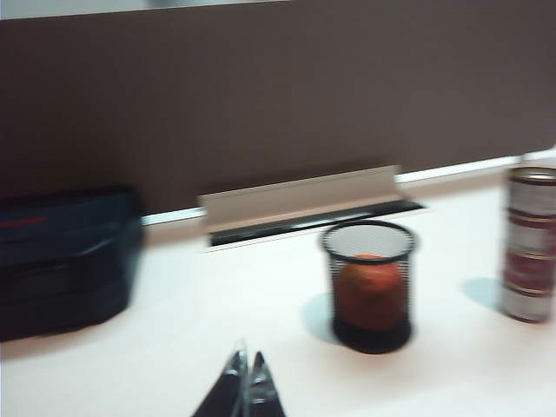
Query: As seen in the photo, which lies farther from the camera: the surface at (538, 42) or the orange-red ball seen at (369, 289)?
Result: The surface at (538, 42)
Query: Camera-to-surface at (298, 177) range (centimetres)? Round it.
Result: Approx. 73 cm
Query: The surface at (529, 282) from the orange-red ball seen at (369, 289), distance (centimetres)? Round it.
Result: Approx. 16 cm
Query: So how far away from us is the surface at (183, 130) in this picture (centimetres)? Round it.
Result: Approx. 66 cm
